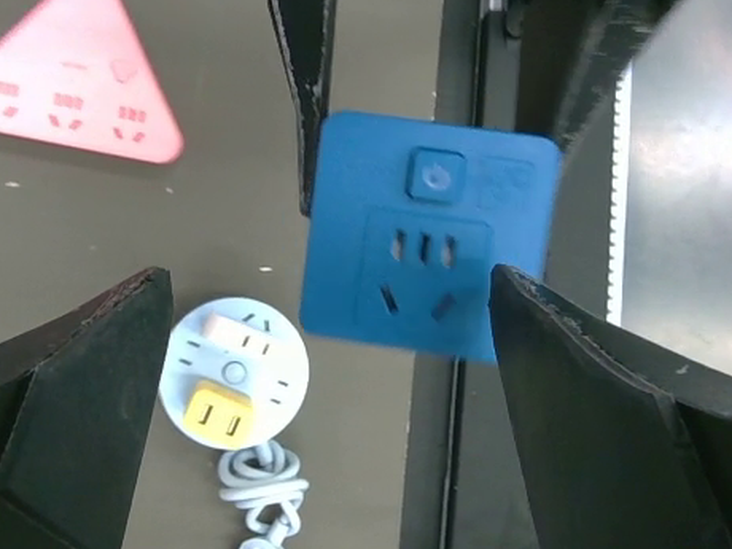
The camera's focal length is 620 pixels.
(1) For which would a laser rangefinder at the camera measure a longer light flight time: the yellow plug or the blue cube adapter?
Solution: the yellow plug
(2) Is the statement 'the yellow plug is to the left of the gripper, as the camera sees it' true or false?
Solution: true
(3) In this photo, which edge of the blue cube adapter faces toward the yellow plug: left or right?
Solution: left
